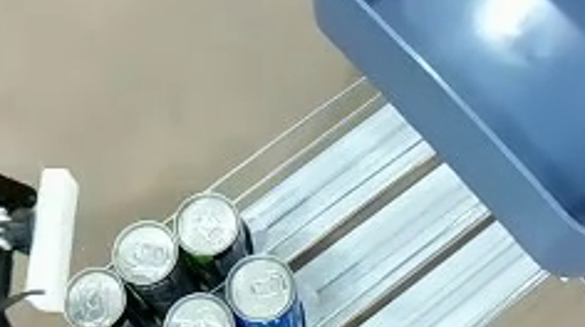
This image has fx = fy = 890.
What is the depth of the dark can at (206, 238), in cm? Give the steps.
Physical size ≈ 5.2 cm
Opposite edges: (184, 254), (240, 217)
Size in pixels = sqrt((240 - 184)^2 + (254 - 217)^2) = 67 px
Distance from the camera = focal length * physical size / size in pixels = 890 * 5.2 / 67 = 69.1 cm
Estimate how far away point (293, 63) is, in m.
0.870
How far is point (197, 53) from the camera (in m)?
0.883
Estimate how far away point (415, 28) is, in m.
0.610
